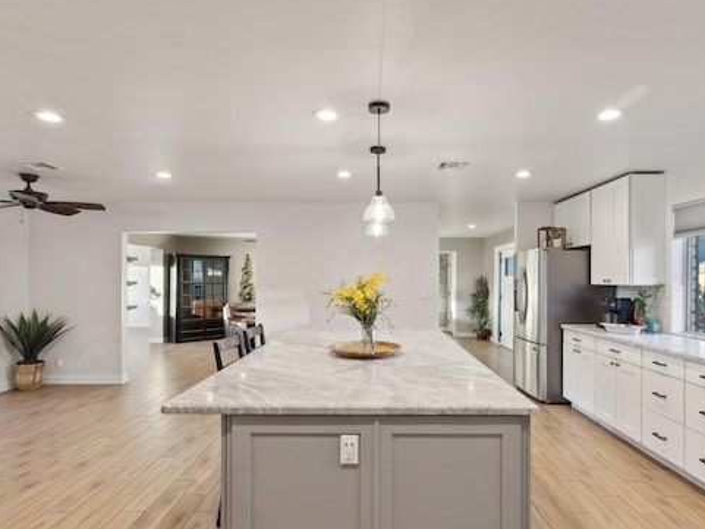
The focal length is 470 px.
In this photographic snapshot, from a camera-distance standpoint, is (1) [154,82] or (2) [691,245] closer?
(1) [154,82]

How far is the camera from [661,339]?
370 cm

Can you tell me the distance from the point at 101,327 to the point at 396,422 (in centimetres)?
558

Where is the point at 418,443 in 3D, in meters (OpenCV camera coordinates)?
(0.27, 0.72, 1.85)

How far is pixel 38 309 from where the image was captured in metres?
6.26

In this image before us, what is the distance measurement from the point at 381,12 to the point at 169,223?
5.01m

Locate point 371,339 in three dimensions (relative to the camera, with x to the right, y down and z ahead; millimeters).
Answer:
(120, 462, 2852)

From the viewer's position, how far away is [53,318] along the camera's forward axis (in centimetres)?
623

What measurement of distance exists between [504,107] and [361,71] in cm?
97

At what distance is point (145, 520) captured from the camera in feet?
8.75

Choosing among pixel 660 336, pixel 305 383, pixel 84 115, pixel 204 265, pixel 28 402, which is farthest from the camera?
pixel 204 265

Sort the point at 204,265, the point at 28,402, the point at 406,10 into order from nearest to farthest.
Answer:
1. the point at 406,10
2. the point at 28,402
3. the point at 204,265

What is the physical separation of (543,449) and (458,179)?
257 centimetres

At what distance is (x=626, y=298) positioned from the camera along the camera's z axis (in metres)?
4.63

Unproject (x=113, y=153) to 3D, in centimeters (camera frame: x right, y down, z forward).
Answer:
(-190, -89, 384)

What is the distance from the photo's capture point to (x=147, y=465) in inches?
137

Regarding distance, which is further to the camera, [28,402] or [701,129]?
[28,402]

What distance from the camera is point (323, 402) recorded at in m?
1.85

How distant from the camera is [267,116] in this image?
9.68 feet

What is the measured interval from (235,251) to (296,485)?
966 centimetres

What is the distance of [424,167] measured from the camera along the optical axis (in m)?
4.18

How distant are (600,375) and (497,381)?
252 cm

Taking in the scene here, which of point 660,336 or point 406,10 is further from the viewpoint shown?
point 660,336
